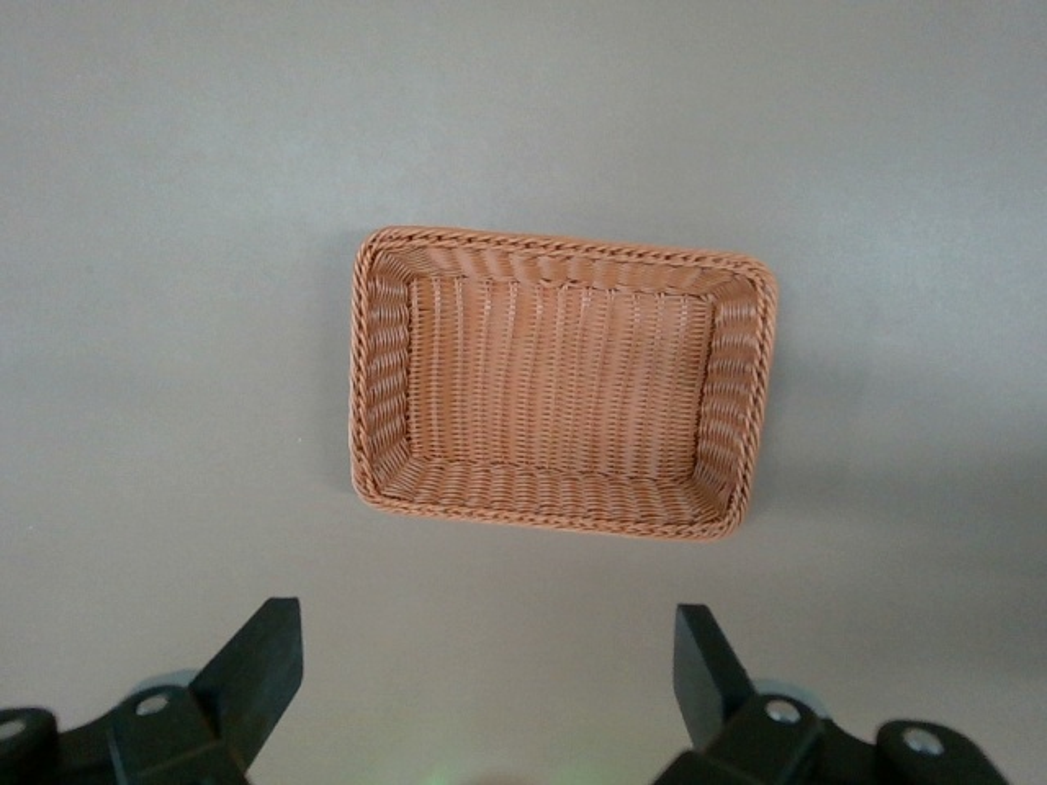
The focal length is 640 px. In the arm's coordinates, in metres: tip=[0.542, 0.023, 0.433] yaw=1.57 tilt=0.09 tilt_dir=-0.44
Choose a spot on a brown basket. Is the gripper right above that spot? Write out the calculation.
Brown basket: pixel (558, 383)
Going straight down, the gripper lands at: (534, 389)
Offset right in the image ≈ 0.022 m
Offset up in the image ≈ 0.005 m
Image right, in the arm's axes = (cos(yaw), sin(yaw)) = (cos(1.57), sin(1.57)) = (0.001, 1.000)
Image up, in the arm's axes = (-sin(yaw), cos(yaw)) = (-1.000, 0.001)
Move = offset right · image right + offset up · image up = 0.022 · (0.001, 1.000) + 0.005 · (-1.000, 0.001) = (-0.005, 0.022) m
New position = tip + move = (0.542, 0.023) + (-0.005, 0.022) = (0.537, 0.045) m
Distance to move = √((-0.005)² + 0.022²) = 0.023 m
Lined up (within 0.02 m)? 0.023 ≥ 0.02, so no
